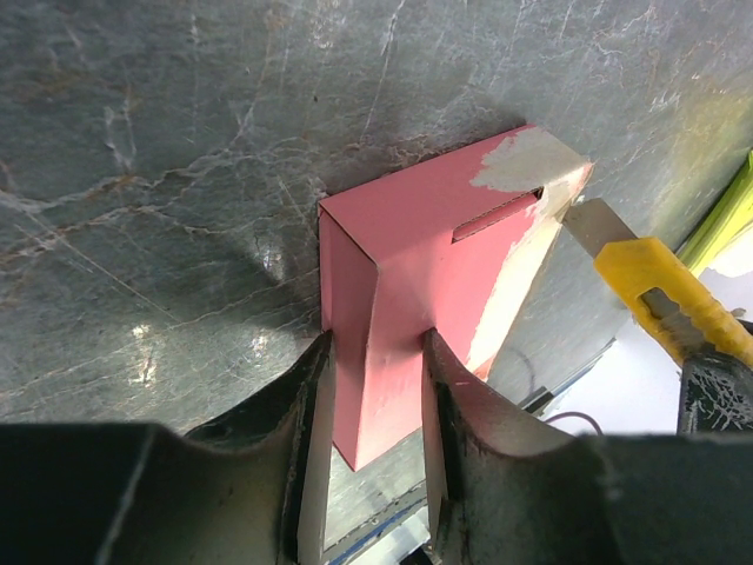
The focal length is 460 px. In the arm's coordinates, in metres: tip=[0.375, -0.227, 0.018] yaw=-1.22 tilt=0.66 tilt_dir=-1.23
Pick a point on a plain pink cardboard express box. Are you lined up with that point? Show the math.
Plain pink cardboard express box: at (435, 241)
Spot straight below the gripper: (376, 343)
Offset right in the picture ≈ 0.009 m
Offset up in the picture ≈ 0.050 m
Picture right, in the arm's axes = (cos(yaw), sin(yaw)) = (cos(-1.22), sin(-1.22)) = (0.344, -0.939)
Picture up, in the arm's axes = (-sin(yaw), cos(yaw)) = (0.939, 0.344)
Move = offset right × picture right + offset up × picture up = 0.009 × (0.344, -0.939) + 0.050 × (0.939, 0.344) = (0.050, 0.009) m
Goal = tip + move = (0.375, -0.227) + (0.050, 0.009) = (0.425, -0.218) m
Length of the move = √(0.050² + 0.009²) = 0.051 m
Lined up (within 0.02 m)? 0.051 ≥ 0.02, so no
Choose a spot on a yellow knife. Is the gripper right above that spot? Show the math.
Yellow knife: at (653, 288)
Spot straight below the gripper: (376, 343)
Offset right in the picture ≈ 0.066 m
Offset up in the picture ≈ 0.023 m
Picture right, in the arm's axes = (cos(yaw), sin(yaw)) = (cos(-1.22), sin(-1.22)) = (0.344, -0.939)
Picture up, in the arm's axes = (-sin(yaw), cos(yaw)) = (0.939, 0.344)
Move = offset right × picture right + offset up × picture up = 0.066 × (0.344, -0.939) + 0.023 × (0.939, 0.344) = (0.044, -0.054) m
Goal = tip + move = (0.375, -0.227) + (0.044, -0.054) = (0.419, -0.281) m
Length of the move = √(0.044² + (-0.054)²) = 0.070 m
Lined up (within 0.02 m)? 0.070 ≥ 0.02, so no
